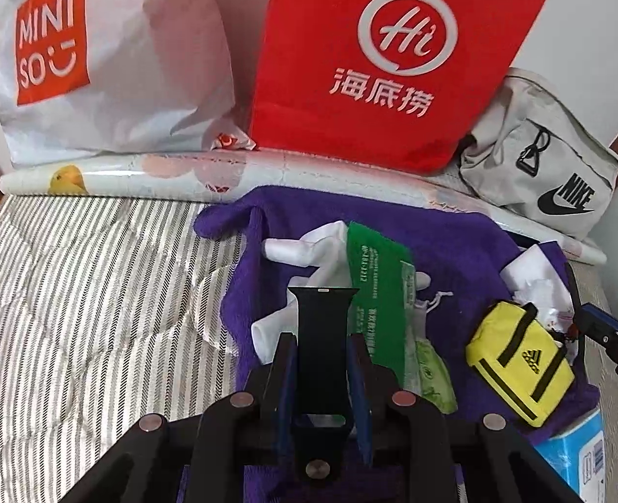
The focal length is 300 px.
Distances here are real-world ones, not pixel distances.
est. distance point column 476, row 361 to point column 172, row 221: 26.4 cm
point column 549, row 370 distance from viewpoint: 17.4 cm
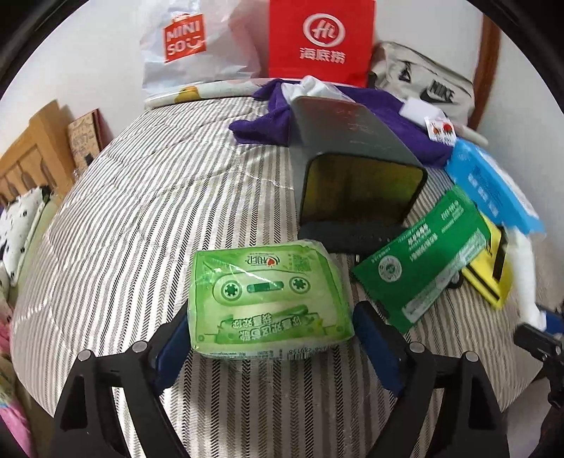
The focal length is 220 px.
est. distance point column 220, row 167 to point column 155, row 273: 12.0 cm
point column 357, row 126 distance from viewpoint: 12.5 cm
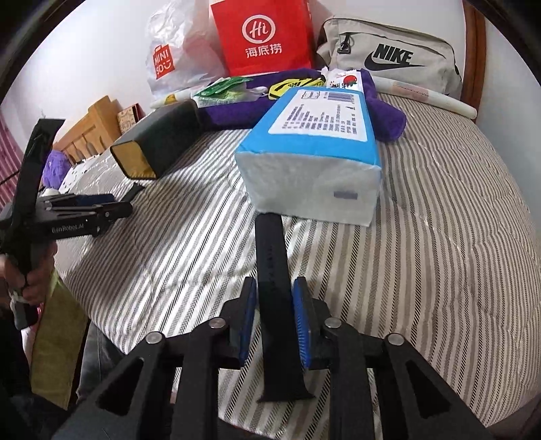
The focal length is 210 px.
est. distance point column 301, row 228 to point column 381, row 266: 6.4 cm
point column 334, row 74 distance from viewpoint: 25.3 cm
